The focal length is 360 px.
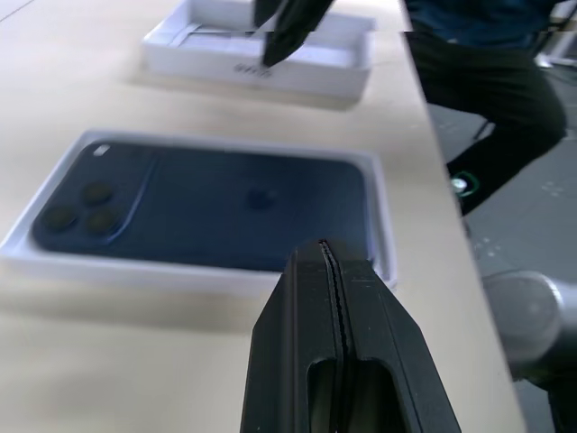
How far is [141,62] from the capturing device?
11.18 inches

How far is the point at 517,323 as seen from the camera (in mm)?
294

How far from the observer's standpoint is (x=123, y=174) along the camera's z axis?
17.0cm

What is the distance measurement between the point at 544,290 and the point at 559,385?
73 mm

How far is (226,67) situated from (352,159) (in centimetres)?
13.3

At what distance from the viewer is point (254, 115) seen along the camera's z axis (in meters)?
0.251

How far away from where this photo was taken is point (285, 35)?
0.751 ft

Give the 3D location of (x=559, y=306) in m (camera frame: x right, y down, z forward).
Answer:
(0.212, 0.070, 0.275)

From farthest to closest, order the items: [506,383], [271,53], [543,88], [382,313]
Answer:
[543,88]
[271,53]
[506,383]
[382,313]

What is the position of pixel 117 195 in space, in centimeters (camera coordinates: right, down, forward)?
(-7.8, -1.0, 16.1)

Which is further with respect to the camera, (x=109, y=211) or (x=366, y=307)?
(x=109, y=211)

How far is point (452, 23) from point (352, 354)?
1076mm

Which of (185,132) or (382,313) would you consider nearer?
(382,313)

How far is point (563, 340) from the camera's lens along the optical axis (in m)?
0.270

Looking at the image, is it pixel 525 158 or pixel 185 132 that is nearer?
pixel 185 132

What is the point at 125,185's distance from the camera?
6.52 inches

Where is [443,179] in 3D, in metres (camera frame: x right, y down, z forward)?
(0.099, -0.024, 0.226)

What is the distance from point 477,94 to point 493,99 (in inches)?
1.61

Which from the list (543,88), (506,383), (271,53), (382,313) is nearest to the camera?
(382,313)

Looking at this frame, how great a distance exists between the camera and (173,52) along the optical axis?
0.264 metres

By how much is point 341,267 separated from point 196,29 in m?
0.316

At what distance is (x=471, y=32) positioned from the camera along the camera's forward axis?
90.2 centimetres

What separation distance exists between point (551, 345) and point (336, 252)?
287 millimetres
